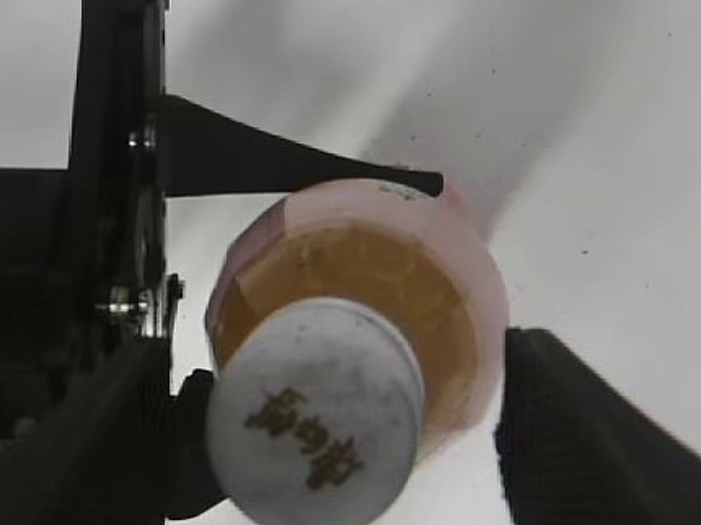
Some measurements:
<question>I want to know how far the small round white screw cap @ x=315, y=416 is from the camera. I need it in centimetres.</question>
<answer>10.4</answer>
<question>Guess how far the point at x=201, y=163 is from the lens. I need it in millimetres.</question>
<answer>184</answer>
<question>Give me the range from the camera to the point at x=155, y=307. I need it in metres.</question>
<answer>0.198</answer>
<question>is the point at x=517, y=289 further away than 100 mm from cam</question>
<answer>yes</answer>
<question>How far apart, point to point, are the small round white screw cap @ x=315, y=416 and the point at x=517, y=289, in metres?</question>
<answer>0.217</answer>
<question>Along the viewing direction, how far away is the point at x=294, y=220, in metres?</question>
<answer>0.148</answer>
